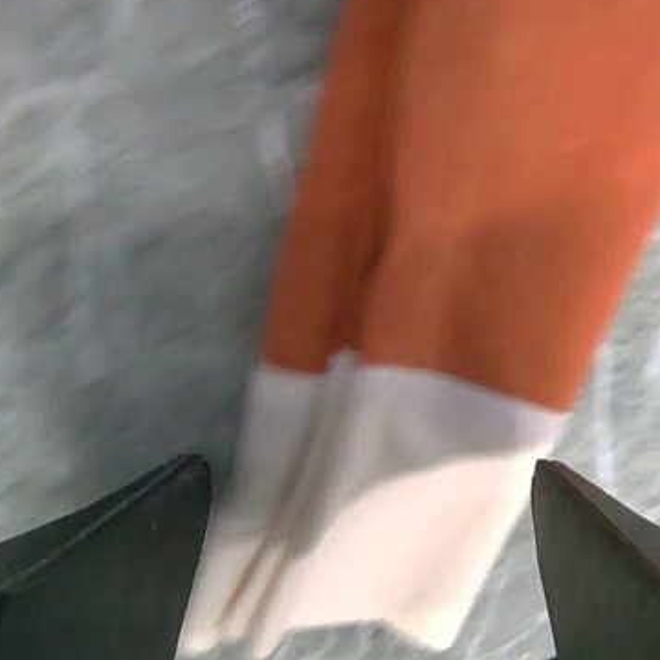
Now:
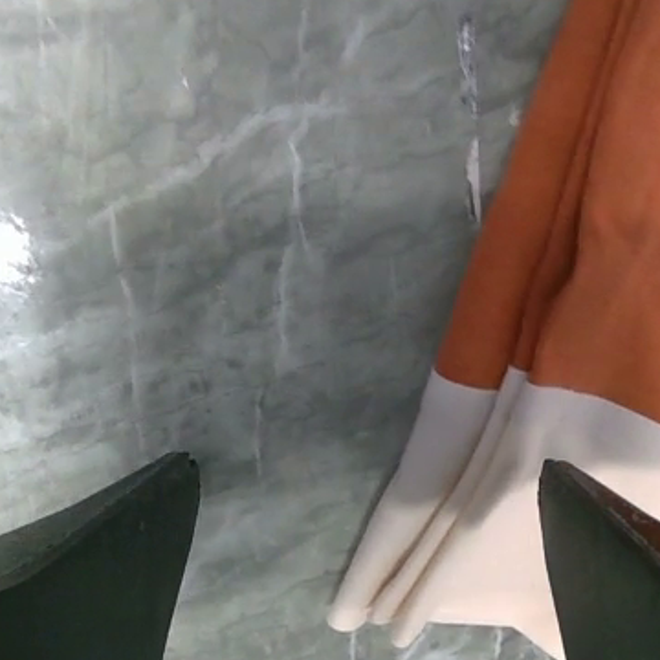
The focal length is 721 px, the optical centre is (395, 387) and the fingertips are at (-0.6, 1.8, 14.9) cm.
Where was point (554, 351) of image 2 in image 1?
[378, 329]
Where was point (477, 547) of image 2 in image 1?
[328, 541]
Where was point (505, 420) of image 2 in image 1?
[338, 405]
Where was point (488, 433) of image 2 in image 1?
[323, 421]
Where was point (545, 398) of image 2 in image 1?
[375, 379]
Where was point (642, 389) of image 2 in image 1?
[471, 361]
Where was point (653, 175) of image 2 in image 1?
[451, 149]
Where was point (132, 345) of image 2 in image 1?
out of view
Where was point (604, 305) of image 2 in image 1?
[421, 279]
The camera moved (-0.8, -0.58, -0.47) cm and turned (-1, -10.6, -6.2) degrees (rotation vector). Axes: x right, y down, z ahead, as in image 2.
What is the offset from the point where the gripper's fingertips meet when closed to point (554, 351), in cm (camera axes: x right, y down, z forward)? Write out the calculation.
In image 1: (378, 329)
Lens distortion: small
Without the rotation = (378, 329) rotated by (1, 10.6, 6.2) degrees = (519, 321)
Parallax in x = 519 − 554 = -35 px
Pixels from centre = 519 − 395 = 124 px
Depth = (focal length × move right − pixels from centre × move ahead) / parallax = (721 × (-0.8) − 124 × (-0.47)) / (-35) = (-576.8 − (-58.28)) / (-35) = -518.52 / (-35) = 14.8 cm
Right of the camera = (x − centre x) × depth / focal length = (554 − 395) × 14.8 / 721 = 3.3 cm
Down from the camera = (y − centre y) × depth / focal length = (351 − 387) × 14.8 / 721 = -0.7 cm
From the fingertips = (right, down, depth) − fingertips = (3.3, -0.7, 14.8) − (-0.6, 1.8, 14.9) = (3.9, -2.5, -0.1) cm
Would closing now pinch that exact spot? no
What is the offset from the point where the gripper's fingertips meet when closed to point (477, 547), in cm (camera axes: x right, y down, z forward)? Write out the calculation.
In image 1: (328, 541)
Lens distortion: small
Without the rotation = (328, 541) rotated by (1, 10.6, 6.2) degrees = (446, 527)
Parallax in x = 446 − 477 = -31 px
Pixels from centre = 446 − 395 = 51 px
Depth = (focal length × move right − pixels from centre × move ahead) / parallax = (721 × (-0.8) − 51 × (-0.47)) / (-31) = (-576.8 − (-23.97)) / (-31) = -552.83 / (-31) = 17.8 cm
Right of the camera = (x − centre x) × depth / focal length = (477 − 395) × 17.8 / 721 = 2.0 cm
Down from the camera = (y − centre y) × depth / focal length = (547 − 387) × 17.8 / 721 = 4.0 cm
From the fingertips = (right, down, depth) − fingertips = (2.0, 4.0, 17.8) − (-0.6, 1.8, 14.9) = (2.6, 2.2, 2.9) cm
Would closing now pinch that exact spot? no
